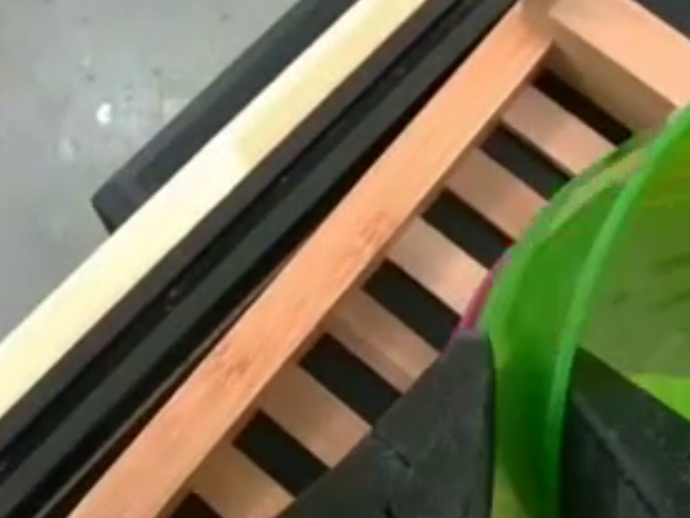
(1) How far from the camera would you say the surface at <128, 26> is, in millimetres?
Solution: About 1286 mm
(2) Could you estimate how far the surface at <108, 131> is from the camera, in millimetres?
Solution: About 1249 mm
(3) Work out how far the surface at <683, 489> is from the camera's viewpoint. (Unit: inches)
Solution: About 2.5 in
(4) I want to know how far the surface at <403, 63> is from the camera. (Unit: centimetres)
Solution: About 24.0 cm
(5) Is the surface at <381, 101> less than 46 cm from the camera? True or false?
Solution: True
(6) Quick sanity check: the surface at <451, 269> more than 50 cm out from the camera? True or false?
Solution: False
